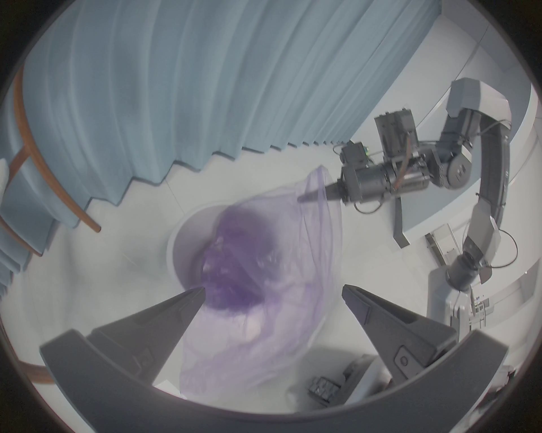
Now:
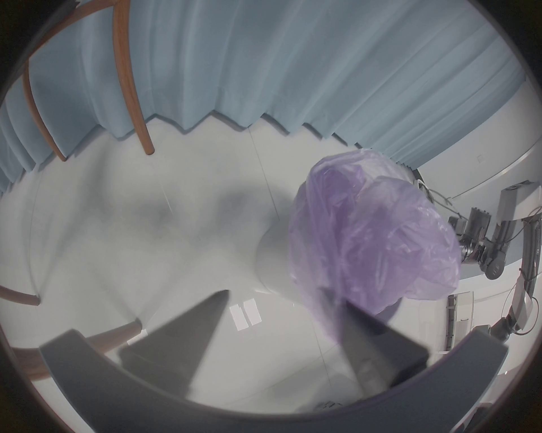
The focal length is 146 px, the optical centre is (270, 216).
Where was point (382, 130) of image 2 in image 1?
[289, 126]
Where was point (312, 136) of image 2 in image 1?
[225, 160]
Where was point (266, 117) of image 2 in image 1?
[177, 163]
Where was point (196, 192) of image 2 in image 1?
[138, 249]
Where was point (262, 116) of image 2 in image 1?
[174, 163]
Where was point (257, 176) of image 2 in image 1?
[179, 219]
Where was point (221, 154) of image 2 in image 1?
[148, 211]
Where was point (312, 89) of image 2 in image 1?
[197, 130]
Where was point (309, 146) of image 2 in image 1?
[221, 171]
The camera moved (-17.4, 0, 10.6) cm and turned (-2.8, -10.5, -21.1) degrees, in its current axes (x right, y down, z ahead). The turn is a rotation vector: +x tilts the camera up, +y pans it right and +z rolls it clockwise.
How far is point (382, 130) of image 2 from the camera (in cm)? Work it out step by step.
Match in image 1: (289, 126)
Lens distortion: too large to triangulate
Estimated depth ~ 62.0 cm
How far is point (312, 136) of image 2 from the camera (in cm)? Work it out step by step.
Match in image 1: (225, 160)
Lens distortion: too large to triangulate
Estimated depth ~ 60.8 cm
